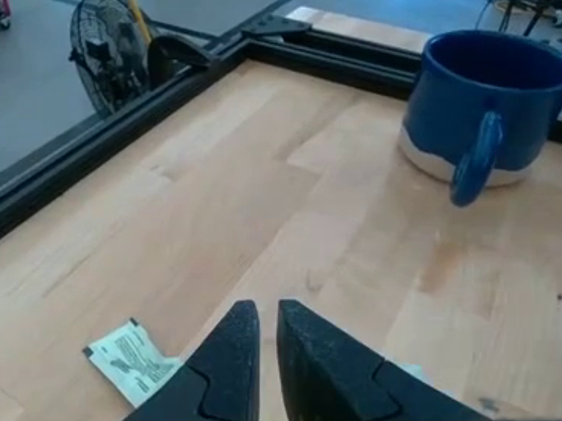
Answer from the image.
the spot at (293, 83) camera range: 52.0 centimetres.
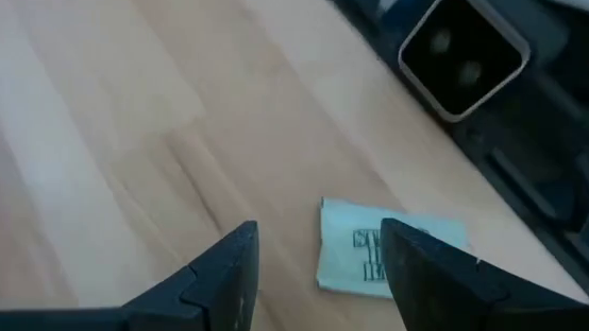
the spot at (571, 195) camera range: 15.4 centimetres.
